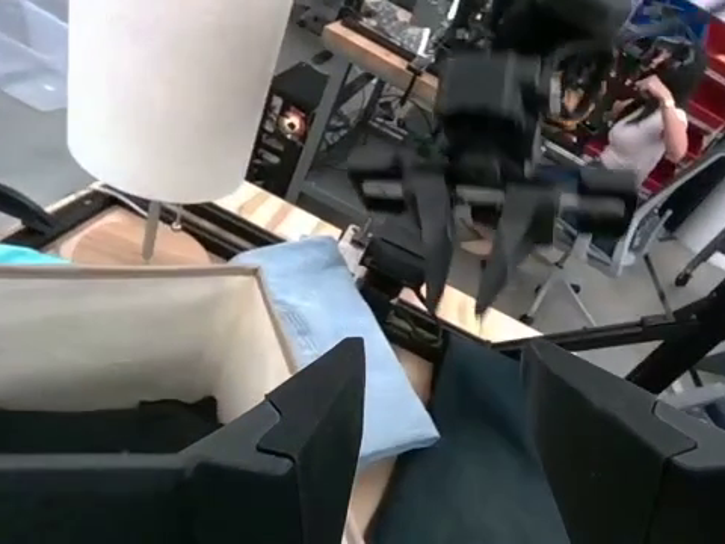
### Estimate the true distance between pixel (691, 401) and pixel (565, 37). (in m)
1.75

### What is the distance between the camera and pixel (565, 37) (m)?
0.28

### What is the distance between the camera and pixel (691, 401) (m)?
1.59

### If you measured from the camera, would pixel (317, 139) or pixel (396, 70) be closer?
pixel (396, 70)

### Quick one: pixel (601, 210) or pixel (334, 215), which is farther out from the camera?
pixel (334, 215)

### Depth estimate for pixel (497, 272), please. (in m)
0.28

